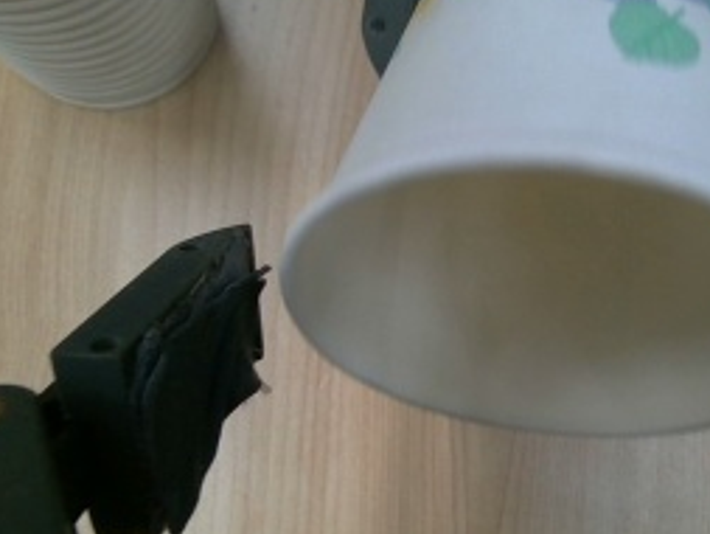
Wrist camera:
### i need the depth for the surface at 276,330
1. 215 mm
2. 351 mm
1

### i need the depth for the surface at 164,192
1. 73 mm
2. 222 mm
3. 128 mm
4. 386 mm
2

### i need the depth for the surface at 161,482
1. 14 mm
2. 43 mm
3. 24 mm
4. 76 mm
4

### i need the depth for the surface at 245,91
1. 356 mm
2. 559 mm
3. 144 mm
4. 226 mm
4

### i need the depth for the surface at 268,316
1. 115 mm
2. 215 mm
2

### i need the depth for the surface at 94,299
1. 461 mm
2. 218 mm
2

